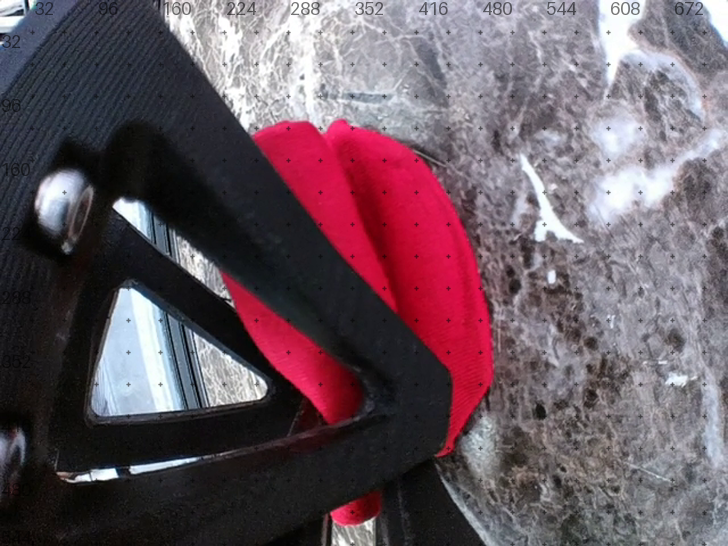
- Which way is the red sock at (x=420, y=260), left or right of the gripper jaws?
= right
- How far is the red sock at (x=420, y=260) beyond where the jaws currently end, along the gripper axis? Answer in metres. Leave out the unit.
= 0.012
